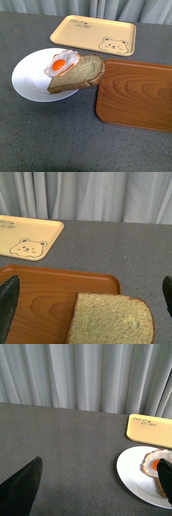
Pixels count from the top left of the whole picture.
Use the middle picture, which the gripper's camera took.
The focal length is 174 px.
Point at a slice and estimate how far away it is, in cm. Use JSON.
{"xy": [111, 318], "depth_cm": 31.5}
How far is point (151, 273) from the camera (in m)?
0.45
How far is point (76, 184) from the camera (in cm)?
62.4
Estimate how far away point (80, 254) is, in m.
0.52
